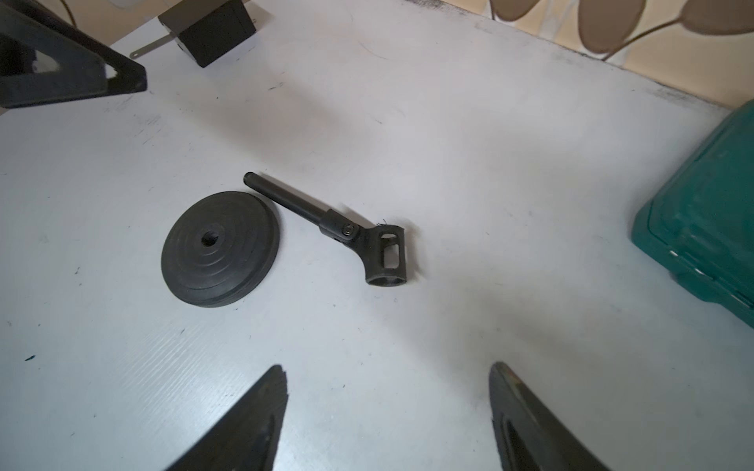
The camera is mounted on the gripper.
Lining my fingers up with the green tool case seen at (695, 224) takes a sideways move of 22.3 cm to the right.
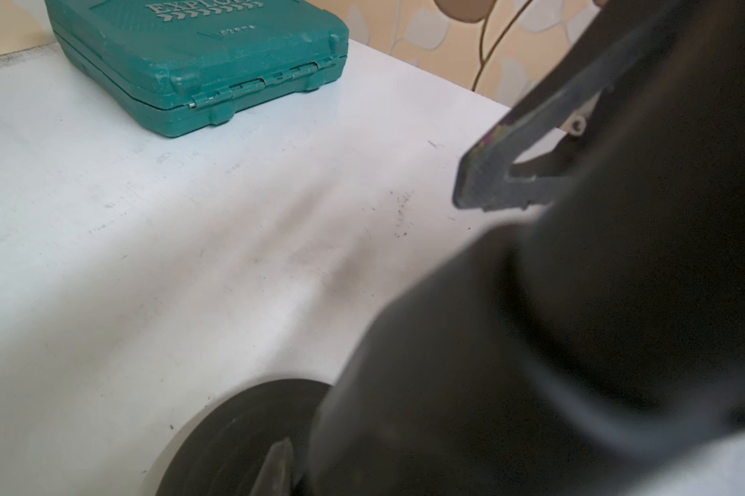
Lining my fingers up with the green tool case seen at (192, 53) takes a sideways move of 10.8 cm to the left.
